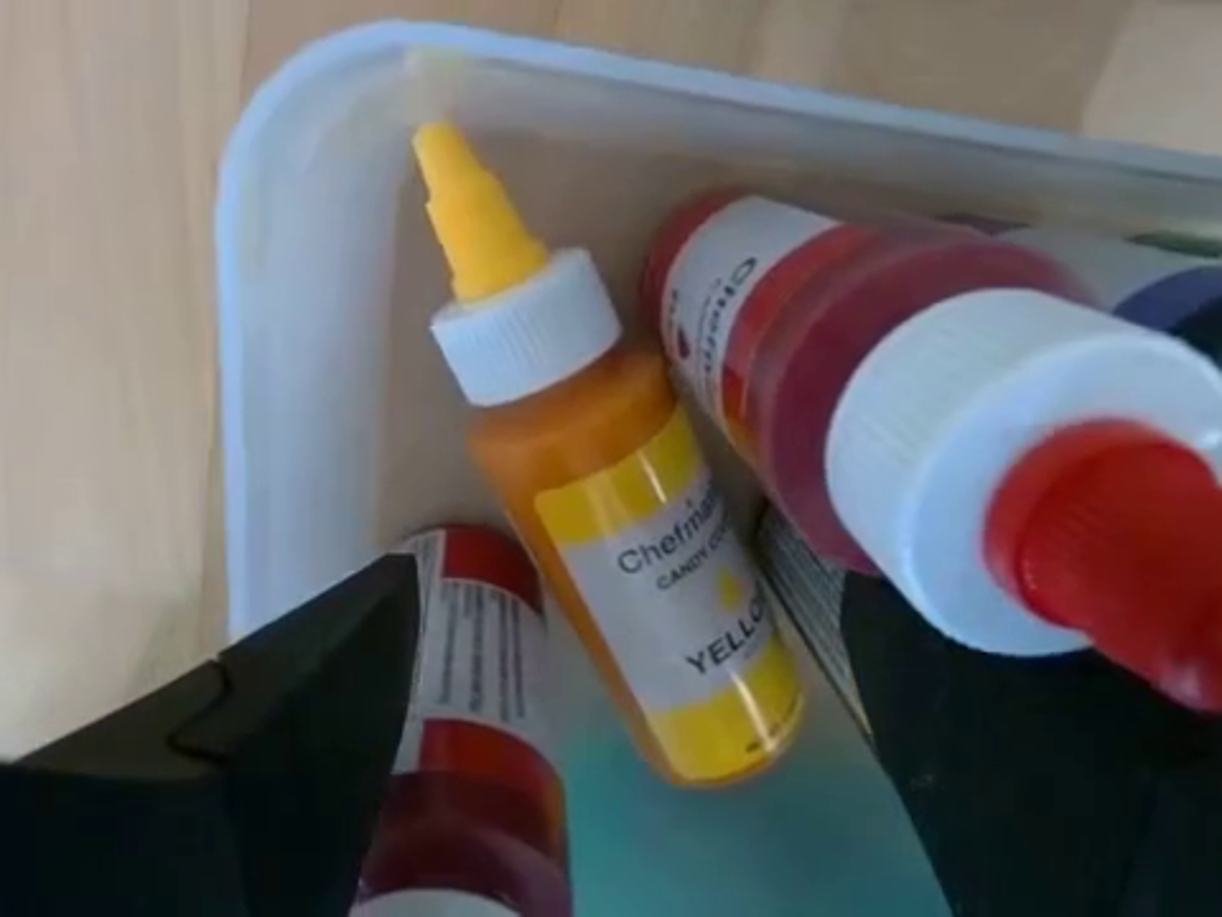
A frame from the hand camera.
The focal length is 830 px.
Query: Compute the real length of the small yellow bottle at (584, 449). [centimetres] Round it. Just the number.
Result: 12
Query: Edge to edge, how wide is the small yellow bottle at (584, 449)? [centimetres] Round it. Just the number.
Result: 3
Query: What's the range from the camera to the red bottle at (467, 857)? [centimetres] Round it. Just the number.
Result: 9
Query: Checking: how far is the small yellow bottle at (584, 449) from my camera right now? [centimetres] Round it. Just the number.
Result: 12
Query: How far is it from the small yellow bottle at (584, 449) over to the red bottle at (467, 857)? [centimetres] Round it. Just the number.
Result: 6
